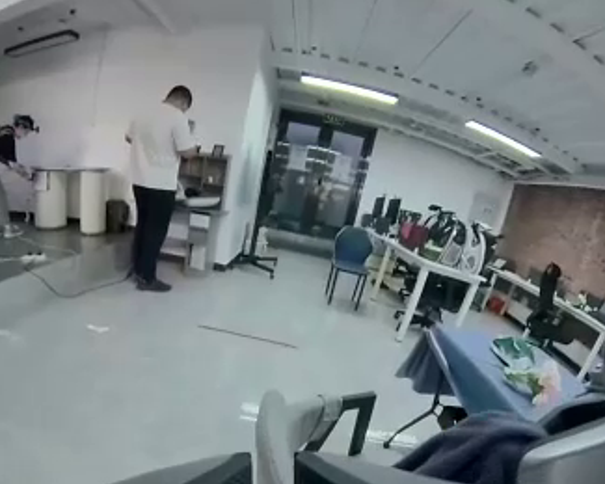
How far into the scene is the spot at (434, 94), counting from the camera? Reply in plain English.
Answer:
Its depth is about 11.9ft.
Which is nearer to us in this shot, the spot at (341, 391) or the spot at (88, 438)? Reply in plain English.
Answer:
The spot at (88, 438) is the nearer one.
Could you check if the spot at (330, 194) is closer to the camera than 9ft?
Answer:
No.
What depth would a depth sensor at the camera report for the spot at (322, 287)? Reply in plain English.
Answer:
Its depth is about 11.2ft.
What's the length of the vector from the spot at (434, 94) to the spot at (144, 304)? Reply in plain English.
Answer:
13.8ft or so.
